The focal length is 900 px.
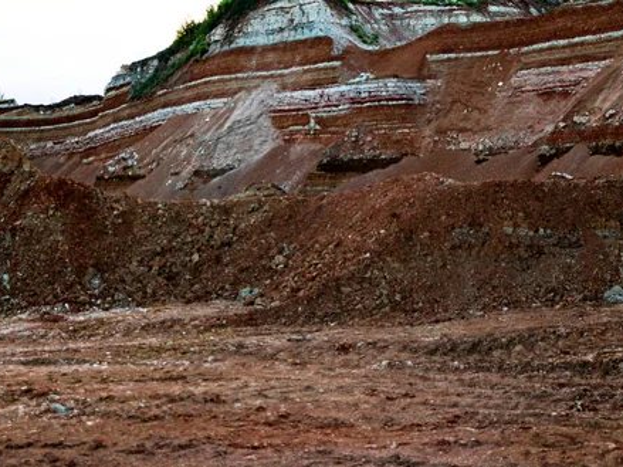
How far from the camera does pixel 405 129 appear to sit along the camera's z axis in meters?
26.5

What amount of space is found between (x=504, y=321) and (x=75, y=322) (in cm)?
675

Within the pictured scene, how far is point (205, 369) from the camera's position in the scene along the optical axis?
1068 cm

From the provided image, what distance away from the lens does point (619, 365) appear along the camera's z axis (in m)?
9.72

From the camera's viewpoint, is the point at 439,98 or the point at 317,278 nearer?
the point at 317,278

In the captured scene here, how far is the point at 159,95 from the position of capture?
113 feet

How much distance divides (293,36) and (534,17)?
8.61 metres

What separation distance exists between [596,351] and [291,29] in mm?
23336

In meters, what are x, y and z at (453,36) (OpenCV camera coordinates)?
(4.51, -6.27, 28.67)

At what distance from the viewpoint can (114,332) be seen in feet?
44.8

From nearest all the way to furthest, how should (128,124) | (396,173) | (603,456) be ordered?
(603,456) < (396,173) < (128,124)

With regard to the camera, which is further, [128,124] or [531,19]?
[128,124]

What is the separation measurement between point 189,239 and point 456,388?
9105mm

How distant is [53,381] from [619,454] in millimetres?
6014

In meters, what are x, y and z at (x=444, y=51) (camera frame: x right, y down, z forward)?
(4.22, -5.74, 28.51)

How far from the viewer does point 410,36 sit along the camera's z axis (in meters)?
34.8

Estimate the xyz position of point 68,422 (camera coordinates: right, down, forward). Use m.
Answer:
(-2.20, 1.71, 8.11)

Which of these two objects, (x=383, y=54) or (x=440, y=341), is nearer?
(x=440, y=341)

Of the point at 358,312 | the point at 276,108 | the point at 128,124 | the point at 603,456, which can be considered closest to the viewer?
the point at 603,456

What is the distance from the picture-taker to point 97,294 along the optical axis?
1650 centimetres

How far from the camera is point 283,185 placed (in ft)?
86.2

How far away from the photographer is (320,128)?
27852 millimetres

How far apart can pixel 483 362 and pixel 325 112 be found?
18.3 metres
